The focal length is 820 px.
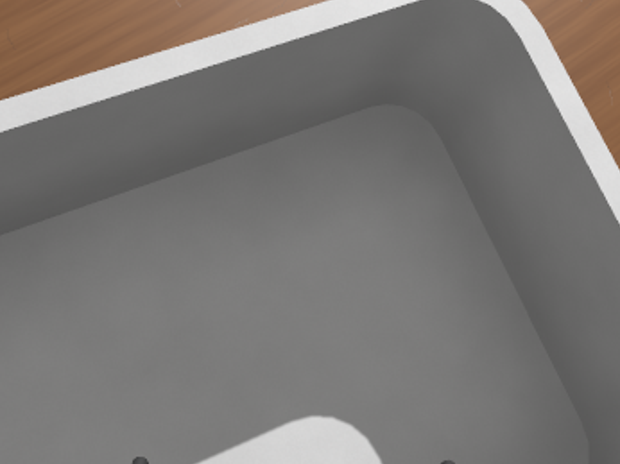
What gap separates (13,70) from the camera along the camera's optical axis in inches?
10.63

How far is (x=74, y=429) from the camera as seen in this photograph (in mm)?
238

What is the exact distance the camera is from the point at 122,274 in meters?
0.253

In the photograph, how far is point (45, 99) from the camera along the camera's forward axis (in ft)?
0.637

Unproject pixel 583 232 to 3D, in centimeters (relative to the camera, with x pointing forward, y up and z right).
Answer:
(22.6, 0.0, 7.5)

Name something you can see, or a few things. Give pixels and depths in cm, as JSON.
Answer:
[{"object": "bin", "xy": [230, 339], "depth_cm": 25.3}]

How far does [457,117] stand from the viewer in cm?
26.9

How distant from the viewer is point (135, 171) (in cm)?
24.8

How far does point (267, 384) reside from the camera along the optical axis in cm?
25.1

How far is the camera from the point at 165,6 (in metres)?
0.286

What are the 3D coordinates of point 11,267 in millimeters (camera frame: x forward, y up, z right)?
(248, -11, -91)
